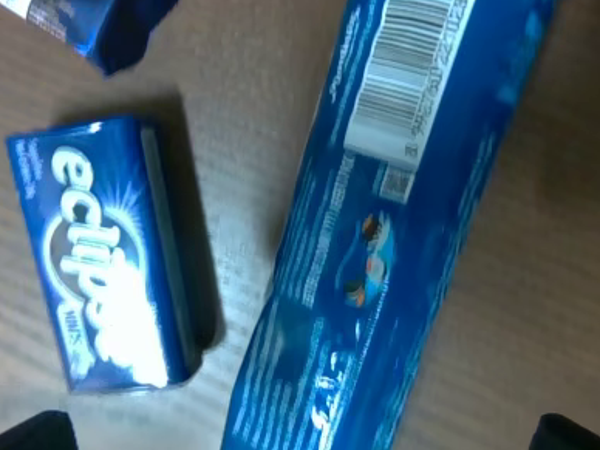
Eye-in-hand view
1. Is a leftward sweep from the image centre the one that risks meeting the blue wrapper at [102, 16]?
yes
2. From the camera's view, is the claim 'the blue wrapper at [102, 16] is not right of the blue packet at [439, 39]' mistaken?
no
3. If the blue packet at [439, 39] were pushed to the right in the image, would it end up nearer the photo's centre?
no
